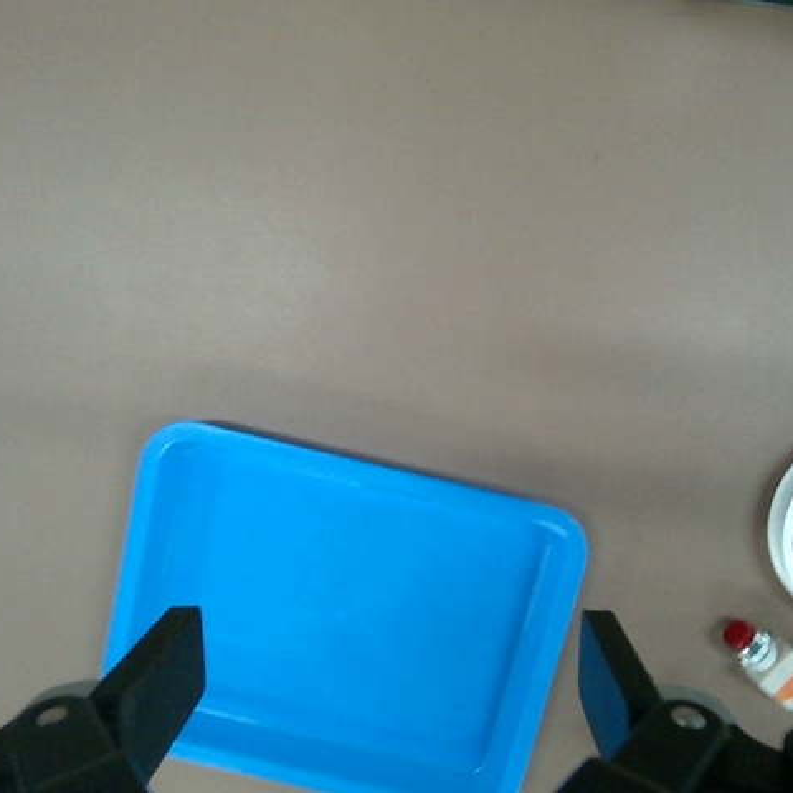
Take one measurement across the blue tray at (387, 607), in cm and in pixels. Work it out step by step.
Actual span ≈ 33.1 cm
Opposite edges: (121, 573), (550, 675)
Span in the image = √((550 − 121)² + (675 − 573)²) = 441 px
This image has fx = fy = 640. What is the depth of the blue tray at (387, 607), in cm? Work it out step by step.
Depth = focal length × actual span ÷ span in the image = 640 × 33.1 ÷ 441 = 48.0 cm
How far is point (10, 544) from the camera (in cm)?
50.0
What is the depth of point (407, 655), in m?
0.510
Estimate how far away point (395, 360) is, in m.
0.480
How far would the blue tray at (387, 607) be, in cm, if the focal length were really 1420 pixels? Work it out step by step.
Depth = focal length × actual span ÷ span in the image = 1420 × 33.1 ÷ 441 = 106.6 cm
